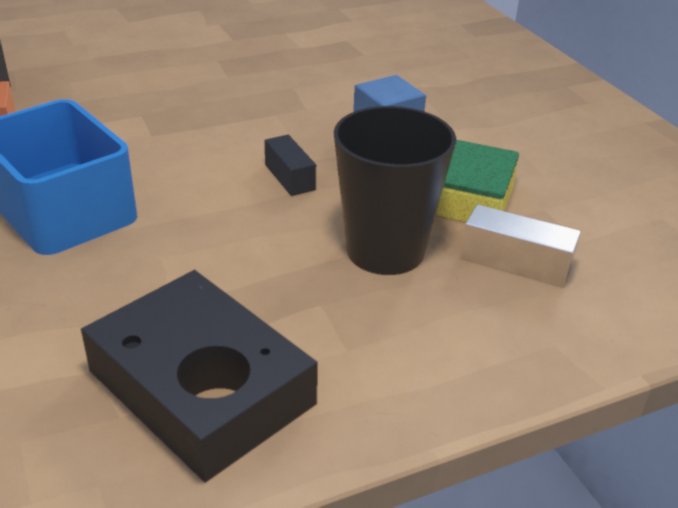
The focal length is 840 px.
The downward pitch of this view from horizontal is 37 deg.
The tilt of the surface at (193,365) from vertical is 0 deg.
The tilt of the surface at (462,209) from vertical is 0 deg.
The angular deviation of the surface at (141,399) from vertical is 0 deg.
